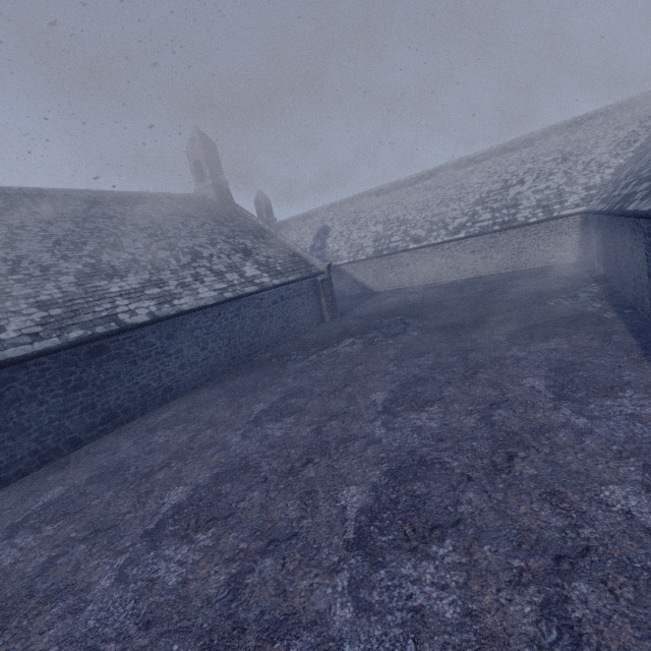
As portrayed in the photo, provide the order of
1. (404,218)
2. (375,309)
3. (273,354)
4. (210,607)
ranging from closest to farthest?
(210,607) < (273,354) < (375,309) < (404,218)

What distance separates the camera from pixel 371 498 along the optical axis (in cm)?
473

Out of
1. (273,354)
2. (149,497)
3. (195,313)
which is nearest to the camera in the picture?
(149,497)

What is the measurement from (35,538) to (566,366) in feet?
35.6

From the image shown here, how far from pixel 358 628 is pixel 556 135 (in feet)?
98.9

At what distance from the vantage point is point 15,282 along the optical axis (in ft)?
31.7

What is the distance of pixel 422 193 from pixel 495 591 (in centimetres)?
2872

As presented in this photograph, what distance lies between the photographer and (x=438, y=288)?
2164 centimetres

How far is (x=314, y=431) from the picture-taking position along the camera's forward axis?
6984 millimetres

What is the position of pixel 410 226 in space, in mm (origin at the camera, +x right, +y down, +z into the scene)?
(6793, -7931, 26031)

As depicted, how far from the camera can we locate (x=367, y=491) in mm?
4891

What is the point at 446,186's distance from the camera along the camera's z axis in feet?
86.8

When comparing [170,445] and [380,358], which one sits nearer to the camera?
[170,445]

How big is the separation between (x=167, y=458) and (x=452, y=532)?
6149 millimetres

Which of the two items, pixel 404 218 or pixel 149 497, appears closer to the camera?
pixel 149 497

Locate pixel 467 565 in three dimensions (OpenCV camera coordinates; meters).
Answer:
(1.52, 2.57, 3.49)

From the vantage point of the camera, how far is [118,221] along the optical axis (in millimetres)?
14375

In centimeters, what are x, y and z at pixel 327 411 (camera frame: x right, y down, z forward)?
(4, 206, 779)

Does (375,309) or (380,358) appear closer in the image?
(380,358)

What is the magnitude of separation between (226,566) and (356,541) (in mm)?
1705

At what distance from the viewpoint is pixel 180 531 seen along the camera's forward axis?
16.3 feet

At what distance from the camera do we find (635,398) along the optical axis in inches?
221

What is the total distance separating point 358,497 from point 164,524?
125 inches
